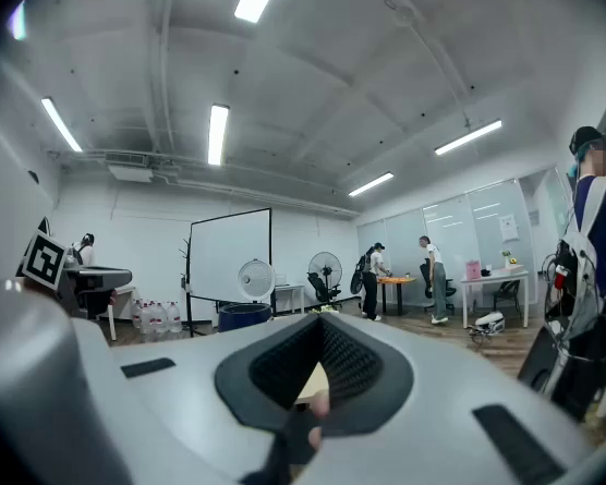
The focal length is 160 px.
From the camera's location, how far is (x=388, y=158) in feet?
10.630

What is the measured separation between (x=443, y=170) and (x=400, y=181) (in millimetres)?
1128

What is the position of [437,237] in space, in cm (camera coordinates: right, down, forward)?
(287.9, -8.8, 284.8)

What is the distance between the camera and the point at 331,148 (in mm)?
3320

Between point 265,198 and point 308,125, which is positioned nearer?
point 308,125

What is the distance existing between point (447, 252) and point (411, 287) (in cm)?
116.5

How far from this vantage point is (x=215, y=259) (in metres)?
1.634

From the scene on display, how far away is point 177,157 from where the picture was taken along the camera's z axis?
2216mm

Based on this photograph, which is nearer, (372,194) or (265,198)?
(265,198)

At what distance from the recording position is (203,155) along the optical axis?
3.186 m

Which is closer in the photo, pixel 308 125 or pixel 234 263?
pixel 234 263

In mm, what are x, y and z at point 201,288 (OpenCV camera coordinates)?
(-1134, 510, 1675)

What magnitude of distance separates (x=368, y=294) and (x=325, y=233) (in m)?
2.185

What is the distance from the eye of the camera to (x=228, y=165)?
2603mm

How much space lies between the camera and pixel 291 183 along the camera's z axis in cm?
414.7

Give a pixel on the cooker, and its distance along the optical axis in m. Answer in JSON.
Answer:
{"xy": [244, 314], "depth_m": 0.720}

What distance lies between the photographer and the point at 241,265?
1512mm

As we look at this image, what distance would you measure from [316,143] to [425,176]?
2664 mm
